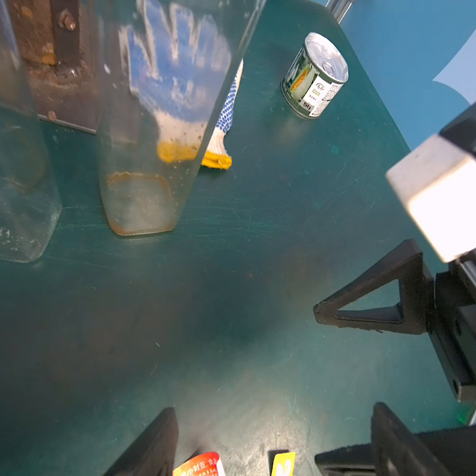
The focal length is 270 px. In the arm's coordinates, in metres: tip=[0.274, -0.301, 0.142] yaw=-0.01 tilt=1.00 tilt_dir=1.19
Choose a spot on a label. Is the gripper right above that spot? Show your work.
Label: pixel (283, 461)
Where the gripper would land: (188, 400)
Error right in the picture: about 0.082 m
Error up in the picture: about -0.043 m
Picture right, in the arm's axes = (cos(yaw), sin(yaw)) = (cos(-0.01), sin(-0.01)) = (1.000, -0.010)
Picture up, in the arm's axes = (-sin(yaw), cos(yaw)) = (0.010, 1.000)
Move = error right * picture right + error up * picture up = 0.082 * (1.000, -0.010) + (-0.043) * (0.010, 1.000) = (0.082, -0.044) m
Target = tip + move = (0.274, -0.301) + (0.082, -0.044) = (0.356, -0.345) m
Distance to move = sqrt(0.082^2 + (-0.044)^2) = 0.093 m
Lined up (within 0.02 m)? 0.093 >= 0.02, so no
